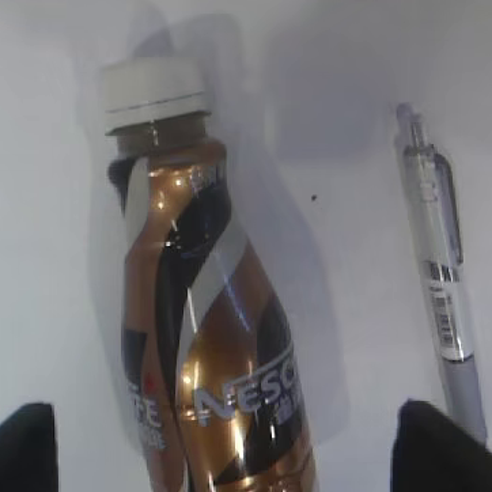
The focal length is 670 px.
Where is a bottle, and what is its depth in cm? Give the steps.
Position in the image: (208, 356)
Endpoints: (124, 327), (276, 297)
Size in pixels = √((276 - 124)² + (327 - 297)²) = 155 px
Physical size ≈ 4.9 cm
Distance from the camera = focal length × physical size / size in pixels = 670 × 4.9 / 155 = 21.2 cm
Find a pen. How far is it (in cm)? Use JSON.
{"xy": [428, 186], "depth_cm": 23.9}
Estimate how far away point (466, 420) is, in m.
0.268
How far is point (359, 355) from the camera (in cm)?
26.2
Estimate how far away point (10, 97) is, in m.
0.222
